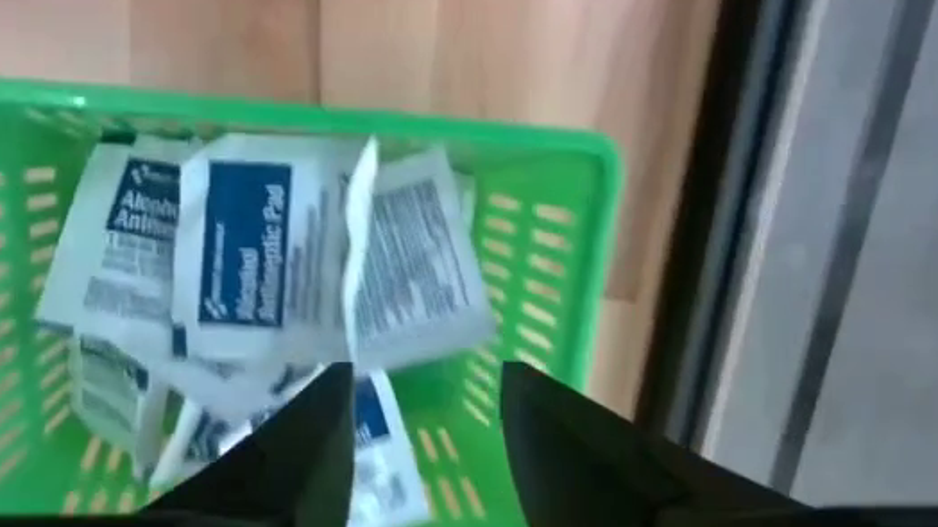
the white printed packet at (264,228) measured width: 3.6 cm
the white printed packet at (264,228) camera range: 12.9 cm
